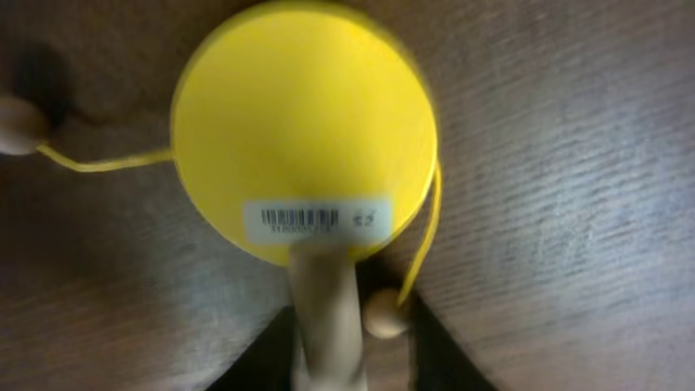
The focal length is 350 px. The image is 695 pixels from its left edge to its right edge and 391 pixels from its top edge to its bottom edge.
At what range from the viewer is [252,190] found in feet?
0.229

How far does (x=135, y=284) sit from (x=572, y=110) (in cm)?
11.5

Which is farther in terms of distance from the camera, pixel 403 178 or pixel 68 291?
pixel 68 291

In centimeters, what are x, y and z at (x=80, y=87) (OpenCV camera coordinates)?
(-5.5, -2.2, 7.3)

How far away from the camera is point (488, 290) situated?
0.091 m

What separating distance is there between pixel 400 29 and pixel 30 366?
0.149 meters

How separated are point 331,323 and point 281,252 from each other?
2.0 centimetres

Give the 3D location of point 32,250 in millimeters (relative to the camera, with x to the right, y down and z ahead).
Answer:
(-83, 15, 93)

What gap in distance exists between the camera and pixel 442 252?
0.087m

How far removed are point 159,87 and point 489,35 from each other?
0.066m

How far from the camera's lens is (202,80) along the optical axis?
0.204 feet

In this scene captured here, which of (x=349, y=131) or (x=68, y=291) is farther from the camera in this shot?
(x=68, y=291)

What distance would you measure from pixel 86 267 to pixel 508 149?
11.1cm

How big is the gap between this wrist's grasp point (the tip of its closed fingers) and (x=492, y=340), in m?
0.043

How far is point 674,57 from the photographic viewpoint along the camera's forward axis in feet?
0.216

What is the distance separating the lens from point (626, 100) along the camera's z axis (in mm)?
70

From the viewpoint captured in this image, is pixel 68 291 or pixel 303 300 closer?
pixel 303 300

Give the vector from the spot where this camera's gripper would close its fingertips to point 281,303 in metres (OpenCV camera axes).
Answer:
(-0.017, -0.005, 0.002)

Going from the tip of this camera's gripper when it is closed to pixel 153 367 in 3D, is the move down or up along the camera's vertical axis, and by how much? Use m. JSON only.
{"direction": "down", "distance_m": 0.020}

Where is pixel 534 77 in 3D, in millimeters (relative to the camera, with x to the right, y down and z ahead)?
(37, -23, 69)

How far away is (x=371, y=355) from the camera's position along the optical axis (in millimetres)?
103

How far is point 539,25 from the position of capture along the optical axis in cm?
6.5

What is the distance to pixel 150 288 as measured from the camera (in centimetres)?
9.7

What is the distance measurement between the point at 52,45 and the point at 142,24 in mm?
20

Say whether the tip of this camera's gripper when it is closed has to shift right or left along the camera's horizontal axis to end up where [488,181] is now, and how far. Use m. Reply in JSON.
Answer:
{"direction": "right", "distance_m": 0.032}
